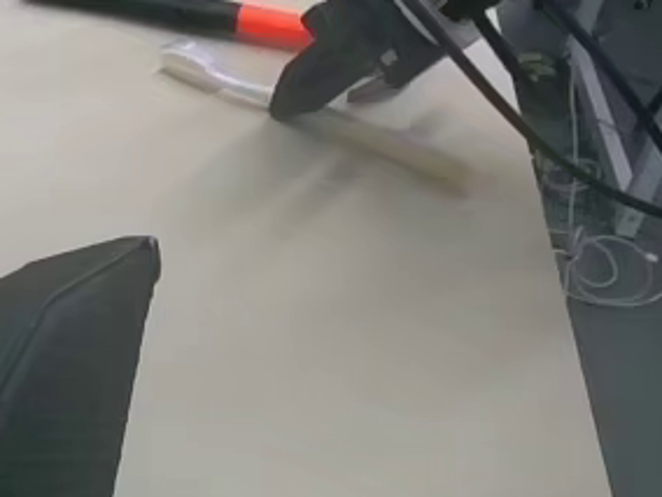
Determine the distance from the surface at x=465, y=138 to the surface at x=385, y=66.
99 mm

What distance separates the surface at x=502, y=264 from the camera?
439 mm

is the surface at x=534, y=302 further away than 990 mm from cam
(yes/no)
no

